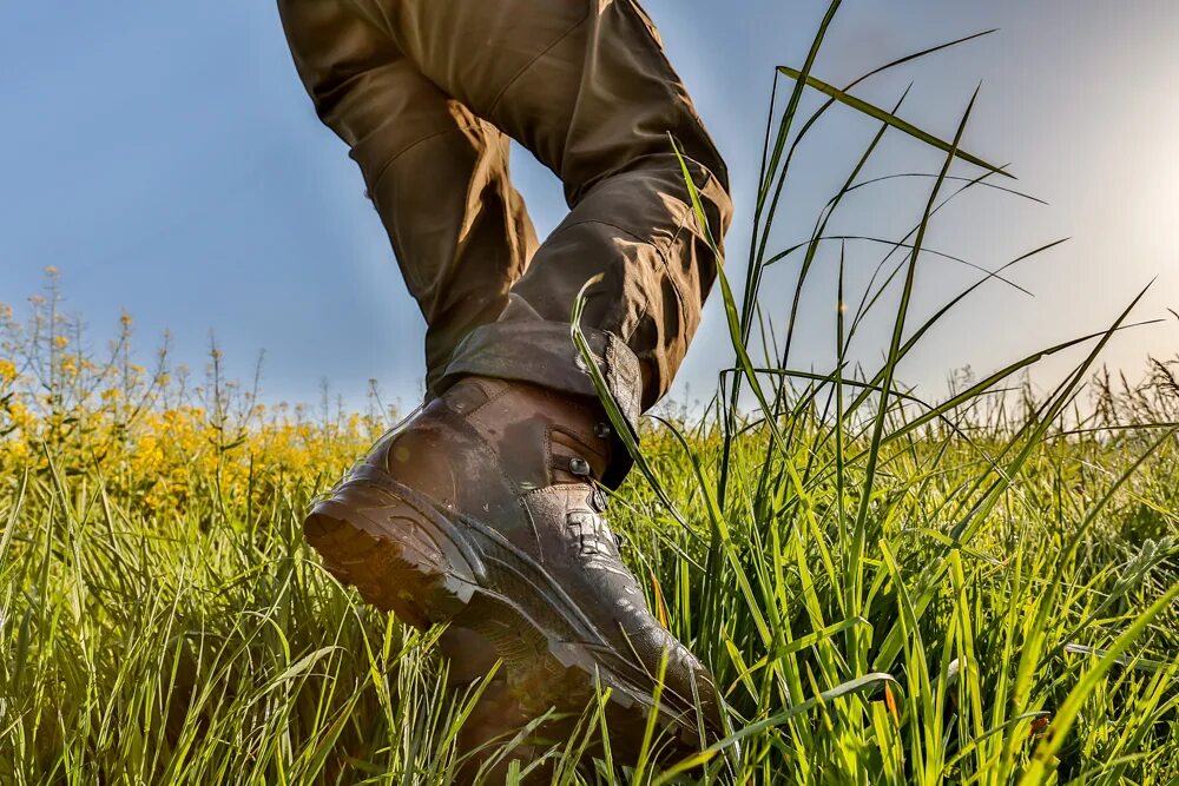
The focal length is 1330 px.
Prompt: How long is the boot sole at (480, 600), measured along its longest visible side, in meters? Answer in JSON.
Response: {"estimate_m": 0.281}

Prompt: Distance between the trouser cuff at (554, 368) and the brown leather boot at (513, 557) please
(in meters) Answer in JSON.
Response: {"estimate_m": 0.132}

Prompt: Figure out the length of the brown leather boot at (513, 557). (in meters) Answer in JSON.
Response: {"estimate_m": 0.283}

